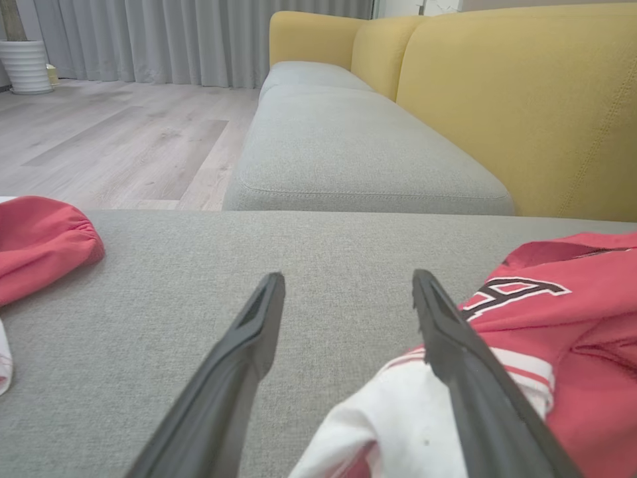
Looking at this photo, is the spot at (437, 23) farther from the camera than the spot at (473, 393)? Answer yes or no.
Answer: yes
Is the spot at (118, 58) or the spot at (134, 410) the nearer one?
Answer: the spot at (134, 410)
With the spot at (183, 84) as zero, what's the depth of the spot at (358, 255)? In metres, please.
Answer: approx. -3.068 metres
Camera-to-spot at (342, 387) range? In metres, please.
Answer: approx. 0.193 metres
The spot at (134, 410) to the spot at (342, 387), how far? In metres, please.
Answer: approx. 0.118 metres
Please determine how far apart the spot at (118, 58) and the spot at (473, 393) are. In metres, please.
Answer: approx. 4.130 metres
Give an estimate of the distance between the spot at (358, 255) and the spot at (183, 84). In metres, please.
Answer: approx. 3.707 metres
